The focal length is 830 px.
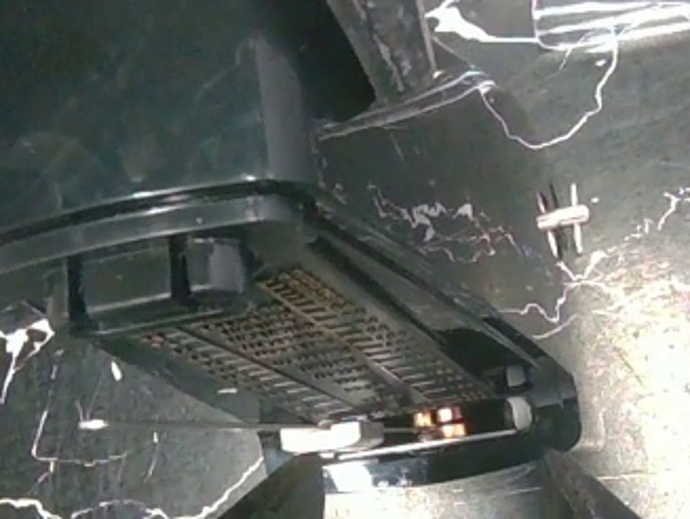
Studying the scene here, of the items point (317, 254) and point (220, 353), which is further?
point (220, 353)

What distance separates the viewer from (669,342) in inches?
9.71

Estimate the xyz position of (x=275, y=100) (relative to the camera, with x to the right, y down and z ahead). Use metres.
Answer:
(-0.006, -0.014, 0.077)

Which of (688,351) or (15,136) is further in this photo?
(688,351)

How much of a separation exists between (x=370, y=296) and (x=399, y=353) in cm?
3.4

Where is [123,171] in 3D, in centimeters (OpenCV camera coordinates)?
(-1.9, -0.7, 7.7)

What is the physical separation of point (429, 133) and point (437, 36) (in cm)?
3.3

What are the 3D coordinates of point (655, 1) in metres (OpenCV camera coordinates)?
(0.099, -0.082, 0.265)

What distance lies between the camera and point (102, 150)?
78 millimetres

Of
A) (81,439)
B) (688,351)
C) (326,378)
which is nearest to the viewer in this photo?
(326,378)

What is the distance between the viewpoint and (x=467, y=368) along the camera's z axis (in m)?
0.160

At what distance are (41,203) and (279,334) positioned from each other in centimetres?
4.3

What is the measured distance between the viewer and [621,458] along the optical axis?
0.803 ft

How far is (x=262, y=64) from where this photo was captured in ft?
0.255

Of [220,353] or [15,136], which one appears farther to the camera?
[220,353]

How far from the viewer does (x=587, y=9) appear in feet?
0.886

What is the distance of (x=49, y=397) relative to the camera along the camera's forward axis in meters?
0.300

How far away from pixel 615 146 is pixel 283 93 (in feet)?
0.673

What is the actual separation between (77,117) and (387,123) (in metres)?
0.209

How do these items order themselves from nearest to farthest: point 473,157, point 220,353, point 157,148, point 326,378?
point 157,148 → point 220,353 → point 326,378 → point 473,157

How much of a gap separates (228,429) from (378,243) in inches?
7.80

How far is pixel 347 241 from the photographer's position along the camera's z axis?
90 mm

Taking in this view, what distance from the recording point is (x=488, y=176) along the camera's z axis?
269 mm
